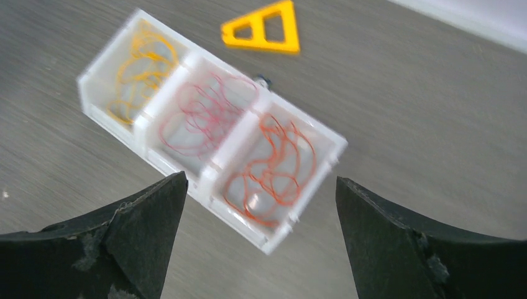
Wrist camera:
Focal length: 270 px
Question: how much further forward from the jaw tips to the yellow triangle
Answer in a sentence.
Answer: The yellow triangle lies ahead of the gripper tips, along the gripper axis, by 374 millimetres.

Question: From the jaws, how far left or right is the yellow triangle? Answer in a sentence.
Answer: Taken left-right from the claw, the yellow triangle is located 24 millimetres to the left.

